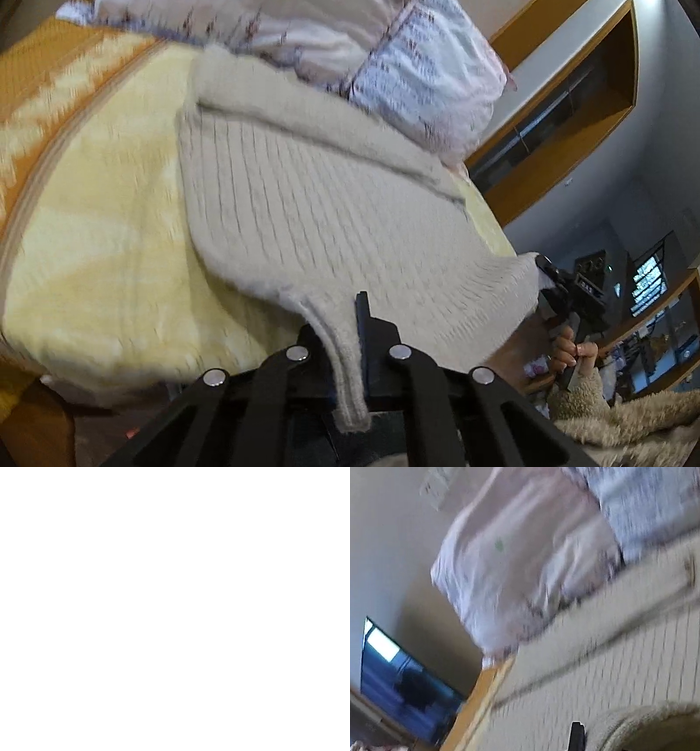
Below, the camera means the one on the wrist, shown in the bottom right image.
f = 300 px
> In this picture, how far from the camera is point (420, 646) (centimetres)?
137.3
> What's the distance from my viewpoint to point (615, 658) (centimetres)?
31.9
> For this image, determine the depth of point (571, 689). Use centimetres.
35.5
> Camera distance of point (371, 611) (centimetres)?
140.5
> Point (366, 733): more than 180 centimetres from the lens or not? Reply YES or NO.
YES
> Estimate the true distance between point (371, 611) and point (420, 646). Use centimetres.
34.0
